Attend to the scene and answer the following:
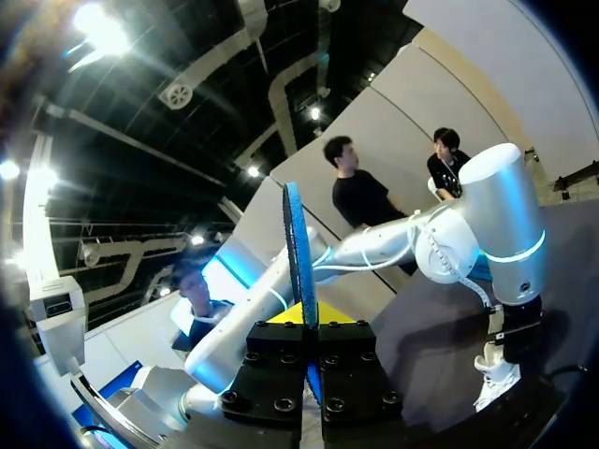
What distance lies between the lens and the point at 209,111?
3.010m

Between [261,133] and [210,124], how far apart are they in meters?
1.620

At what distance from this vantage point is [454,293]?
0.563 metres

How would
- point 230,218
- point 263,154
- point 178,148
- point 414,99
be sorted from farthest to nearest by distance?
point 230,218, point 263,154, point 178,148, point 414,99

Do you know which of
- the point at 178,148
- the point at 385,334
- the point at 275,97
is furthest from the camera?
the point at 275,97

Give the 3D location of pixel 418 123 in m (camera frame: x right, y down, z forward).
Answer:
(1.103, -1.111, 1.608)

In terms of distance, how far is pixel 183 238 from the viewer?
5230 millimetres

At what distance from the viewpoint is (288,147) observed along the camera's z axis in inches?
211.72

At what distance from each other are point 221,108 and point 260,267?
11.004 ft

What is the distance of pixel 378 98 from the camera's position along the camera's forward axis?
1.640m

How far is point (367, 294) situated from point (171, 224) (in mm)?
5543

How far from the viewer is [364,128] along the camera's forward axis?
1.768 m

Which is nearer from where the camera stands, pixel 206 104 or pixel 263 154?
pixel 206 104

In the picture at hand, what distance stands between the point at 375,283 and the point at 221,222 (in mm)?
5657

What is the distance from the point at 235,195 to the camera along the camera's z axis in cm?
583.9

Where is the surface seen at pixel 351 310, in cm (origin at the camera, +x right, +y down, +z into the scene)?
(38.7, 79.2, 181.6)

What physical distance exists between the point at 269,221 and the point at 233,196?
4641mm

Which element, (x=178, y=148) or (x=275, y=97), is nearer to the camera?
(x=178, y=148)

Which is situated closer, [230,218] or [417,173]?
[417,173]

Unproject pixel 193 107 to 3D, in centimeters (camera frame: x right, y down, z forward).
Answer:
(-222.1, -229.7, 264.6)

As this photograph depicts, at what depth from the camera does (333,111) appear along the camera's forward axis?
458.7 centimetres

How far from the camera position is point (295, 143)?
536.6cm

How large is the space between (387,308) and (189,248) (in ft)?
20.520
